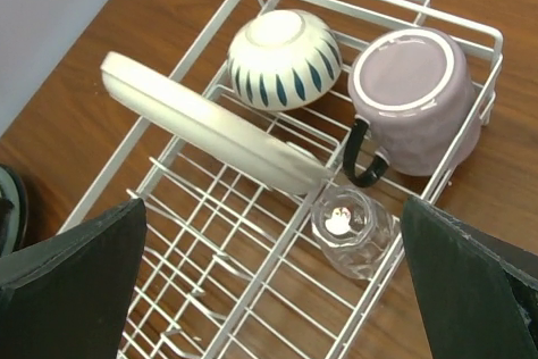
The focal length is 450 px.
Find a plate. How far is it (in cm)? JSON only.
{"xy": [174, 107], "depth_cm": 25.8}
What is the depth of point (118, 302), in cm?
12.4
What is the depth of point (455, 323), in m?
0.104
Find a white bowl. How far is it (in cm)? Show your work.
Position in the image: (285, 61)
Endpoints: (231, 77), (335, 42)
Size in pixels = √((335 - 231)² + (77 - 42)²) = 110 px
Real size ≈ 10.1 cm
Distance = focal length × real size / size in pixels = 450 × 10.1 / 110 = 41.3 cm
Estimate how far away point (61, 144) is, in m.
0.609
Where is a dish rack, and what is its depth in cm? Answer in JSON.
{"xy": [242, 325], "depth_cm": 41.6}
